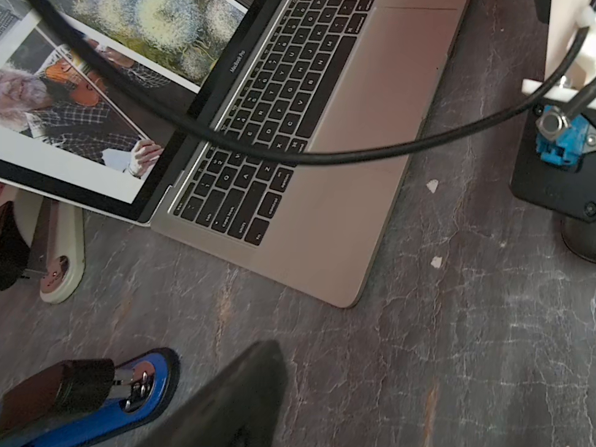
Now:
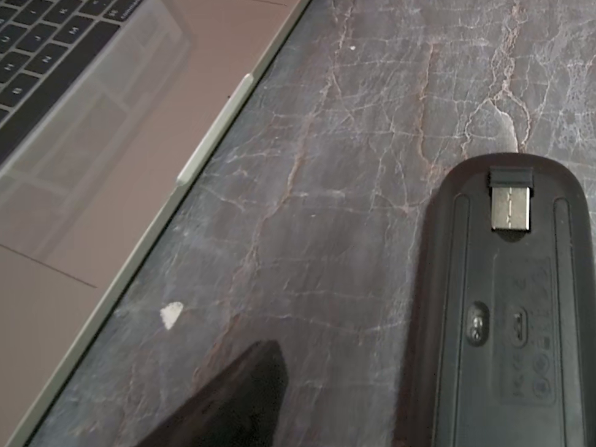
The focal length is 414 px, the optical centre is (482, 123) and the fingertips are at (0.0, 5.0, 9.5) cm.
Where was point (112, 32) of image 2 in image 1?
[353, 41]
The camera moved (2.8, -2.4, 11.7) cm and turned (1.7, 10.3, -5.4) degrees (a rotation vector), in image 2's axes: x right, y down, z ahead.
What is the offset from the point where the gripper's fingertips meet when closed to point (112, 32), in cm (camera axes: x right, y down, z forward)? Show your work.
Match in image 1: (353, 41)
Lens distortion: small
Corrected for the turn = (353, 41) rotated by (-1.7, -10.3, 5.4) degrees = (275, 32)
Shift in x = 275 − 112 = 163 px
Pixels from centre = 275 − 482 = -207 px
Depth = (focal length × move right − pixels from centre × move ahead) ÷ shift = (414 × 2.8 − (-207) × 11.7) ÷ 163 = (1159.2 − (-2421.9)) ÷ 163 = 3581.1 ÷ 163 = 22.0 cm
Right of the camera ≈ -19.7 cm
Down from the camera ≈ -4.5 cm
Offset = (right, down, depth) − fingertips = (-19.7, -4.5, 22.0) − (0.0, 5.0, 9.5) = (-19.7, -9.5, 12.5) cm
Between the fingers? no
